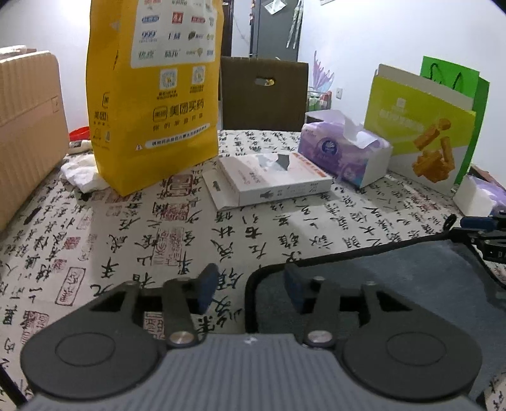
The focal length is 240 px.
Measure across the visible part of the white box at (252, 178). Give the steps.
Real span ~ 15.3 cm
Edges: (207, 186), (318, 167)
Apparent span = sqrt((318 - 207)**2 + (186 - 167)**2) = 113 px
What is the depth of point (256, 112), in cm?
97.2
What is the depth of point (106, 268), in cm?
18.2
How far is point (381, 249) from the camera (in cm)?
21.1
